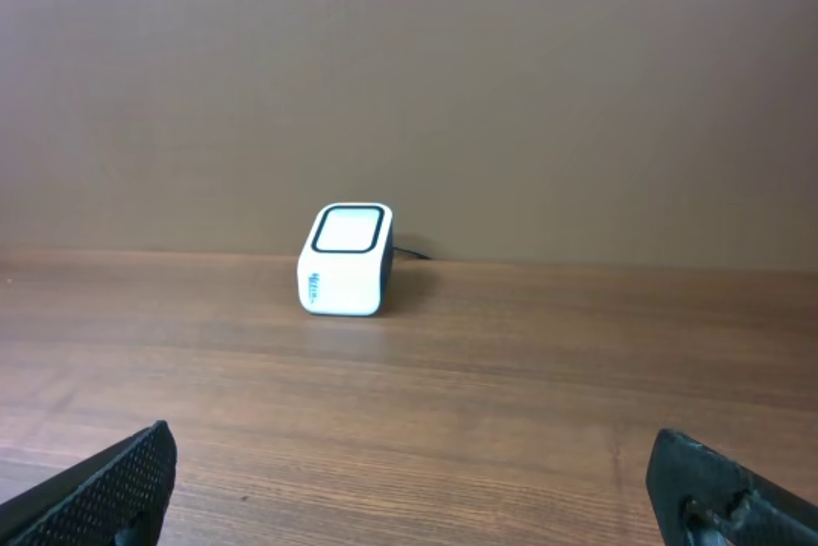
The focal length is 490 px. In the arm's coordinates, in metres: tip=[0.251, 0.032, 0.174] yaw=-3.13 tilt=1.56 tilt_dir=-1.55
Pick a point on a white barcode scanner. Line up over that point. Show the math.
White barcode scanner: at (347, 251)
Going straight down, the gripper lands: below the image
Offset right in the image ≈ -0.078 m
Offset up in the image ≈ 0.409 m
Image right, in the arm's axes = (cos(yaw), sin(yaw)) = (cos(-3.13), sin(-3.13)) = (-1.000, -0.012)
Image up, in the arm's axes = (-sin(yaw), cos(yaw)) = (0.012, -1.000)
Move = offset right × image right + offset up × image up = -0.078 × (-1.000, -0.012) + 0.409 × (0.012, -1.000) = (0.083, -0.408) m
New position = tip + move = (0.251, 0.032) + (0.083, -0.408) = (0.334, -0.376) m
Length of the move = √(0.083² + (-0.408)²) = 0.416 m
Lined up before moving (within 0.02 m)? 0.416 ≥ 0.02, so no
